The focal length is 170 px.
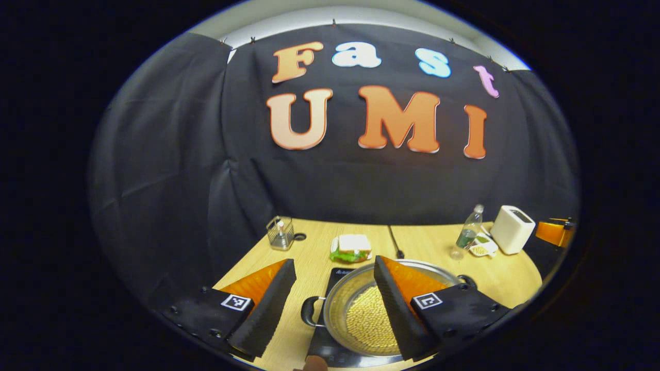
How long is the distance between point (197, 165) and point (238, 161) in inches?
8.79

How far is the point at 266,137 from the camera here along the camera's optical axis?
71.0 centimetres

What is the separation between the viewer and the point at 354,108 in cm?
58.5

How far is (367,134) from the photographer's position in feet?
1.981

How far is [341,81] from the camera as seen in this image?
0.559m

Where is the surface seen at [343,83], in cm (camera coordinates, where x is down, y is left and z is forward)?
(-49.5, -5.4, 56.0)

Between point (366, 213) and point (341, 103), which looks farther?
point (366, 213)

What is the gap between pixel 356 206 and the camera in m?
0.708

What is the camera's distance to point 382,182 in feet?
2.135

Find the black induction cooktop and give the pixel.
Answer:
(320, 352)

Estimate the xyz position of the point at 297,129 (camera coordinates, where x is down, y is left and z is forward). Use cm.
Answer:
(-28.8, 14.3, 66.6)

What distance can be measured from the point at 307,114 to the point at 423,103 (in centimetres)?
49.4

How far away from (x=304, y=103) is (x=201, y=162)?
533 millimetres

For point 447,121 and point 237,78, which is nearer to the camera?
point 447,121

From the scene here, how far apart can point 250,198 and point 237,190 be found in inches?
3.26

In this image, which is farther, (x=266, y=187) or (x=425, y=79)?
(x=266, y=187)

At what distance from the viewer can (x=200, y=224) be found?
0.533 metres

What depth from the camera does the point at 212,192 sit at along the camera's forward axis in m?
0.598
